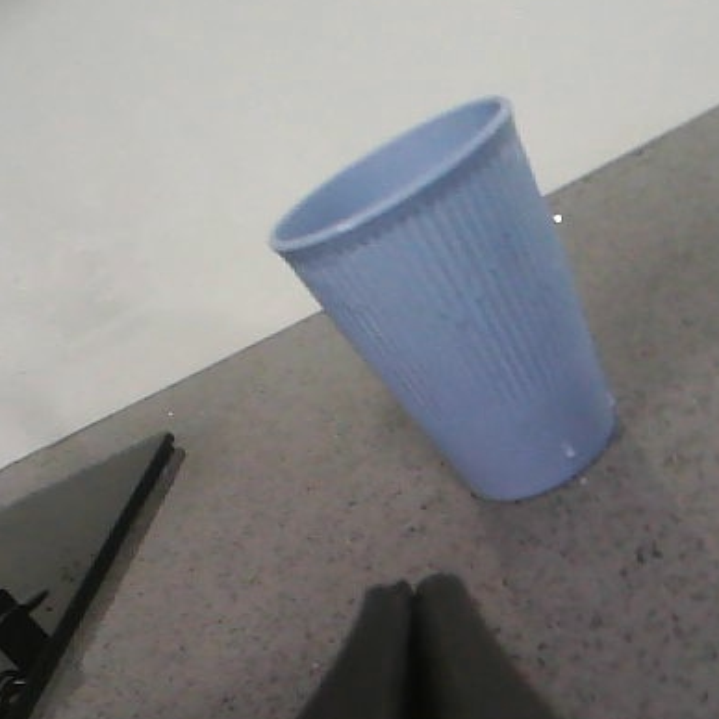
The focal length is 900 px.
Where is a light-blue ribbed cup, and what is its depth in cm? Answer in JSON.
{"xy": [430, 252], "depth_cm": 24.0}
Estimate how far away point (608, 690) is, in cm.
21.1
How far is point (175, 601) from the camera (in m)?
0.35
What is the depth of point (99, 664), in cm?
34.1
